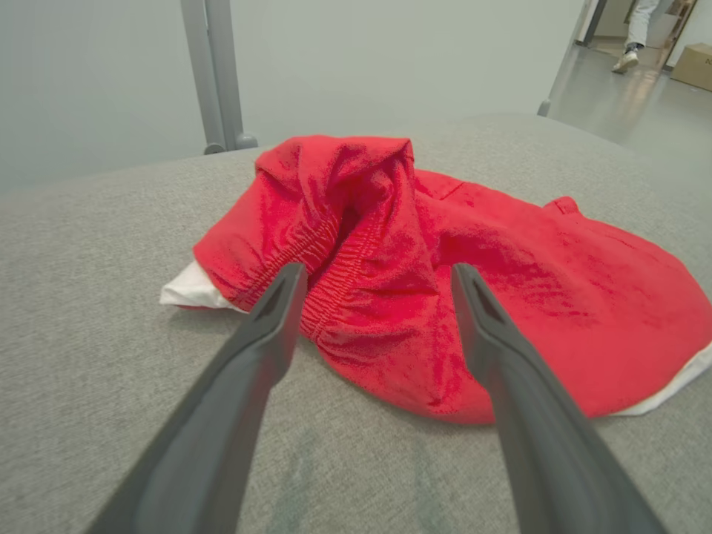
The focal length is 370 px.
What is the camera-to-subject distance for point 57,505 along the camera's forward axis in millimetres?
124

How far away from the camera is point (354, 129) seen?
78.2cm

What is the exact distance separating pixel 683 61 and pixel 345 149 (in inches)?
143.41

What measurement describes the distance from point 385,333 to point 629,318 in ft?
0.481

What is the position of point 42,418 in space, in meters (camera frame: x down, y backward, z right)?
(0.061, -0.143, -0.125)

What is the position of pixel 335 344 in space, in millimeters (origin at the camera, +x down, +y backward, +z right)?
(35, -163, -9)

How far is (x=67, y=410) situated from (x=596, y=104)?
101.64 inches

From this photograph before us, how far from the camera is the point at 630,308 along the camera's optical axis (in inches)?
7.82

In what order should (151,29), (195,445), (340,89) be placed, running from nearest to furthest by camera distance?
1. (195,445)
2. (151,29)
3. (340,89)

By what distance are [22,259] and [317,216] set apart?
0.180 metres

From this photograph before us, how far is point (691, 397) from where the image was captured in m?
0.186

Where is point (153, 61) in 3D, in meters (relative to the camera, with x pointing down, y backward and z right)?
(-0.294, -0.504, -0.290)

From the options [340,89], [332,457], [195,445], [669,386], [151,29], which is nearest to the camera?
[195,445]

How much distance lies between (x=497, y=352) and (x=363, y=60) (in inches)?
29.33

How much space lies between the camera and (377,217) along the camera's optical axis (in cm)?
16.9

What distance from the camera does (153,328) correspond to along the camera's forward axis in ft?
0.584

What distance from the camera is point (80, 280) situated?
7.67 inches

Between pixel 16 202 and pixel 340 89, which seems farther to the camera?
pixel 340 89

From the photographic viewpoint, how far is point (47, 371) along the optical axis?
0.157 m

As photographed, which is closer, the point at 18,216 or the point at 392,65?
the point at 18,216

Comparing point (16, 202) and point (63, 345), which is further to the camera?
point (16, 202)

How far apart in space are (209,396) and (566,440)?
0.213 ft

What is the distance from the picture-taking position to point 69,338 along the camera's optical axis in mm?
169
